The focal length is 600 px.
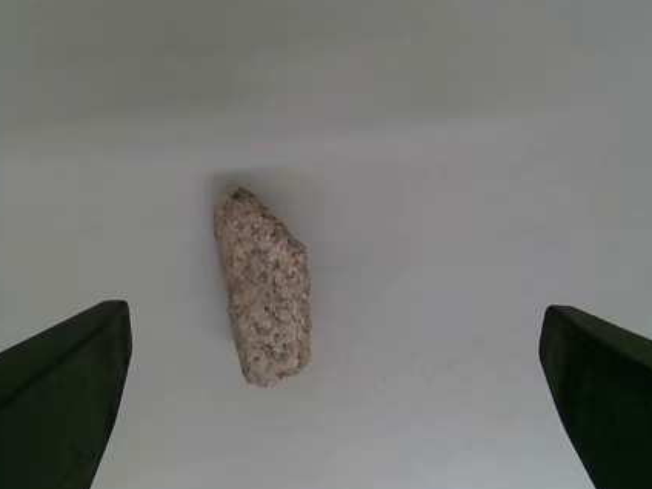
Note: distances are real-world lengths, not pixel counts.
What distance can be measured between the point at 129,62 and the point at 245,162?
0.196ft

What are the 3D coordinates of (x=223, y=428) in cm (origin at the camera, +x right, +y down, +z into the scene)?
(-4.1, 7.2, 23.7)

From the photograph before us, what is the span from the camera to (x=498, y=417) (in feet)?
0.812

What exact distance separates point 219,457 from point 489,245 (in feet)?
0.449

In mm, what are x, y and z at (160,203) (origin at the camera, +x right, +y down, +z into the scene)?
(-65, -16, 230)

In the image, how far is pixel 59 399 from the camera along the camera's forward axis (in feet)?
0.256

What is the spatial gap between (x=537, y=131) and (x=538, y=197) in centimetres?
2.7

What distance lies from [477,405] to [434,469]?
3.1 cm

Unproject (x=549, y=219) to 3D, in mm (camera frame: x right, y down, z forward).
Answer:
(90, -10, 246)

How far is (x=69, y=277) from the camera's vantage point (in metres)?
0.227

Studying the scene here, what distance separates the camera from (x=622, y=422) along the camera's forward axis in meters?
0.088

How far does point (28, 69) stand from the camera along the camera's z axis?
0.222 meters

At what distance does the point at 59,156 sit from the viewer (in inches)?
8.86

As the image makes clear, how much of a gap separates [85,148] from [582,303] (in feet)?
0.681

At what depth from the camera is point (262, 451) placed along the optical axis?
0.239 metres

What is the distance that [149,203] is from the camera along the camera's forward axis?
0.230 m

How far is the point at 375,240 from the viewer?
0.239m

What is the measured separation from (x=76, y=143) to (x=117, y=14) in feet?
0.175
